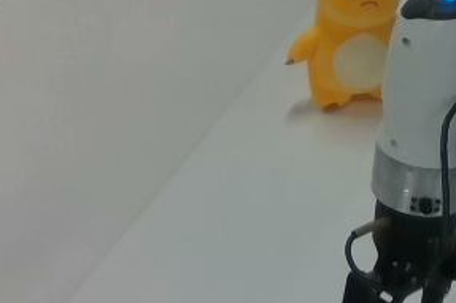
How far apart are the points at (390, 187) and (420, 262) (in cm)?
7.8
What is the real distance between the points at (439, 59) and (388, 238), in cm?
17.9
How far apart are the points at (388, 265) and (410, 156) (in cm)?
11.8
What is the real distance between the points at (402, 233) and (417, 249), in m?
0.019
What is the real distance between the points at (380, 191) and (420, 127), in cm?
7.7
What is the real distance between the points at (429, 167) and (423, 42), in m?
0.107
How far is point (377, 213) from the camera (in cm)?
84.5
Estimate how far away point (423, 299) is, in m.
0.955
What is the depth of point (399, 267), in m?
0.855
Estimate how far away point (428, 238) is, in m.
0.825
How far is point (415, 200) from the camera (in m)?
0.798
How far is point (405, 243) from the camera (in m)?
0.830
